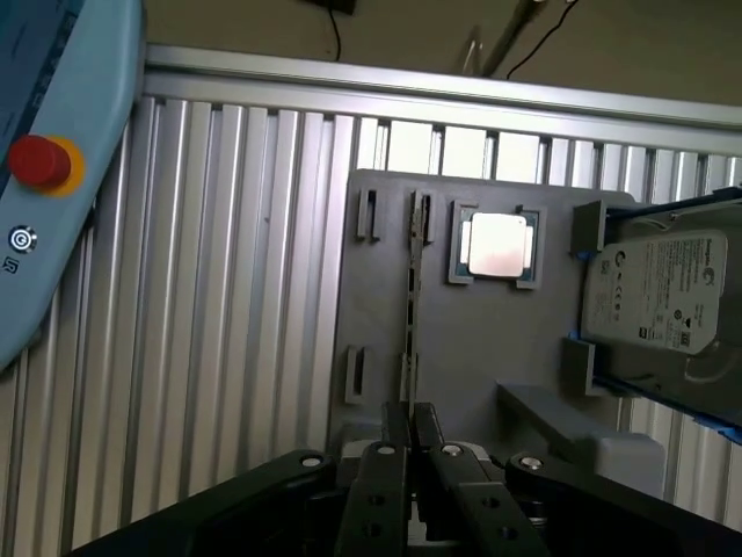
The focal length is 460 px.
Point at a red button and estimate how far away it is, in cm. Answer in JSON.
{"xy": [37, 161], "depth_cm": 26.0}
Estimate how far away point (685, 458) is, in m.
0.34
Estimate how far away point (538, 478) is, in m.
0.10
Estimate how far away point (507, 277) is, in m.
0.31
